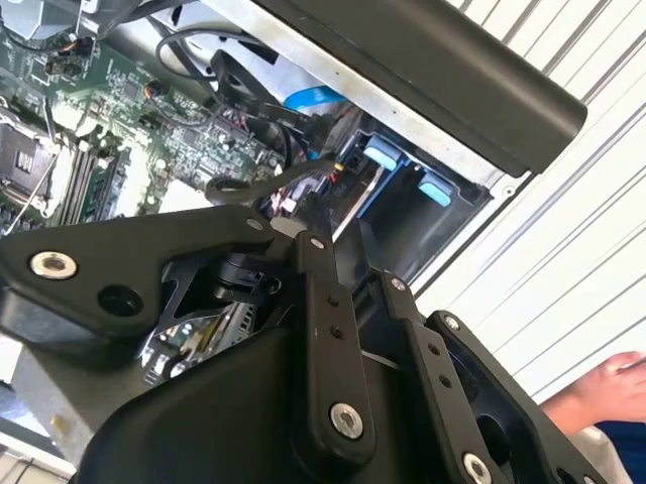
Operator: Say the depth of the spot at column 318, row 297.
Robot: About 94mm.
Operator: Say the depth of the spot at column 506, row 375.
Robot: About 103mm.
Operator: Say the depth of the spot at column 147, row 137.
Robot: About 349mm.
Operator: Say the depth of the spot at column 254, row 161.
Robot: About 344mm.
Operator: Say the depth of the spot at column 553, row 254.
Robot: About 360mm.
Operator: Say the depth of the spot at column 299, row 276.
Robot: About 105mm.
